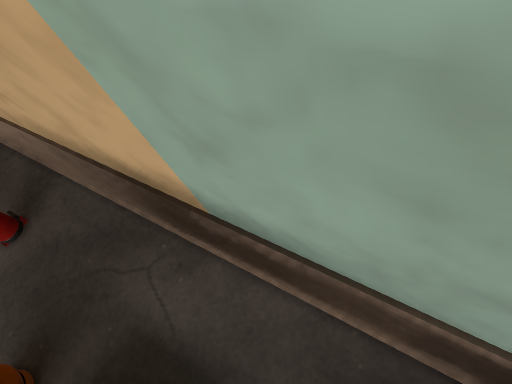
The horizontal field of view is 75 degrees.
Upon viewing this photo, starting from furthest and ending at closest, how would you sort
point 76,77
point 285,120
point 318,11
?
point 76,77
point 285,120
point 318,11

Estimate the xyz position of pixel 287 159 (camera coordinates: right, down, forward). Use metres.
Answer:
(0.038, -0.040, 0.404)

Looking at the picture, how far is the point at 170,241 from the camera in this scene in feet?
5.611

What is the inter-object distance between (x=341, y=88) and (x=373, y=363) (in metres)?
1.303

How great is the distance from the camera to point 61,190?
2.053 m

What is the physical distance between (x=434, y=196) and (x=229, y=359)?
1.306m

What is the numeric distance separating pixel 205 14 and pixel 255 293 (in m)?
1.364

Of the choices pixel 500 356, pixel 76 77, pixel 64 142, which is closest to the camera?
pixel 76 77

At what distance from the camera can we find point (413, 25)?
186 millimetres

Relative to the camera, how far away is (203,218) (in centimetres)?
94.2

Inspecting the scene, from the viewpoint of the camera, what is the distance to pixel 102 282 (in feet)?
5.541

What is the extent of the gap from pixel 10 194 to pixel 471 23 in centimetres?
260.3

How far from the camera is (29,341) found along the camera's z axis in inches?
64.12

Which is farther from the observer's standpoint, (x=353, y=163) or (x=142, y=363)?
(x=142, y=363)

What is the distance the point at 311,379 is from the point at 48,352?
124.3 centimetres

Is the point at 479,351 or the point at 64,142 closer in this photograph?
the point at 479,351

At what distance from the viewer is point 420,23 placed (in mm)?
183

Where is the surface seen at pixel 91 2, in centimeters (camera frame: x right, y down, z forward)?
(-16.2, -18.7, 32.6)

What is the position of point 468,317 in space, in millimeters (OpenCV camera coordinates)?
(368, 217, 572)

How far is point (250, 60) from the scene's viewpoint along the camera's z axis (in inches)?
11.07

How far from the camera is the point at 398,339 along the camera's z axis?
1.050 m

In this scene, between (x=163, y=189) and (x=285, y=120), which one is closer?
(x=285, y=120)

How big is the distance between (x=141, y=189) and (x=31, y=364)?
1.204 m
